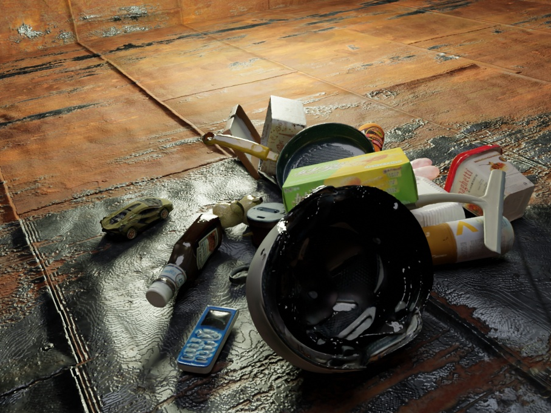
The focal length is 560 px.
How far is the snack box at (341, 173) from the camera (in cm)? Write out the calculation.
Endpoints: (282, 186), (415, 179)
Actual size ≈ 22.6 cm
Size in the image = sqrt((415 - 282)^2 + (186 - 179)^2) = 133 px
Depth = focal length * actual size / size in the image = 560 * 22.6 / 133 = 95.2 cm
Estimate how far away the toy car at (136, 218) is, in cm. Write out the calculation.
Endpoints: (106, 234), (169, 200)
Actual size ≈ 13.9 cm
Size in the image = sqrt((169 - 106)^2 + (234 - 200)^2) = 72 px
Depth = focal length * actual size / size in the image = 560 * 13.9 / 72 = 108.1 cm
